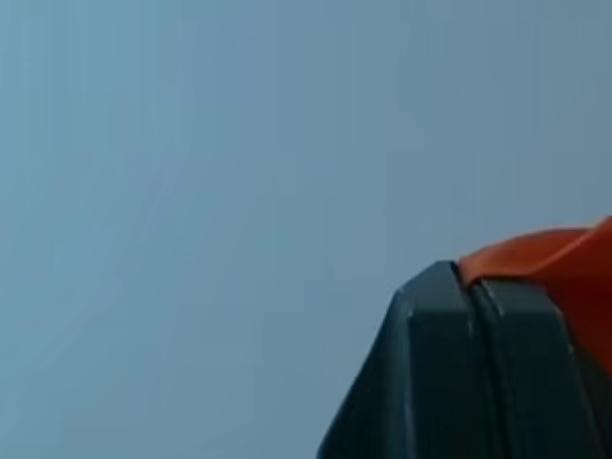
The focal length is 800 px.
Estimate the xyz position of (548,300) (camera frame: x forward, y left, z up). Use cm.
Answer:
(7.9, -2.4, -0.7)

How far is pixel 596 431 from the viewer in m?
0.064

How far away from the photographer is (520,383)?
0.068m

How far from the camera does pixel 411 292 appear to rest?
8.4 cm

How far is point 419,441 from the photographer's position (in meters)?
0.064

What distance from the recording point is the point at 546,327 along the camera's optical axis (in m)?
0.074

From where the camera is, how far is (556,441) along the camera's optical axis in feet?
0.207

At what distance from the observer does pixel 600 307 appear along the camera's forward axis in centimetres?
8.5

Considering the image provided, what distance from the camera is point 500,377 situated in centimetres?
6.9

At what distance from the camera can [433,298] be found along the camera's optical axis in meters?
0.080
